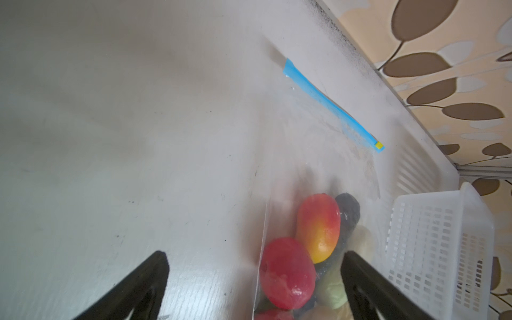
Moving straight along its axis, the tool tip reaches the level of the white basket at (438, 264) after 4 inches.
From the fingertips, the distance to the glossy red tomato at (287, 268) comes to 4 inches.
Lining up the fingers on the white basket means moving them 11 inches right and 7 inches down.
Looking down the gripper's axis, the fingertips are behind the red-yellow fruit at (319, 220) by 4 inches.
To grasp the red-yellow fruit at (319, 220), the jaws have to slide right.
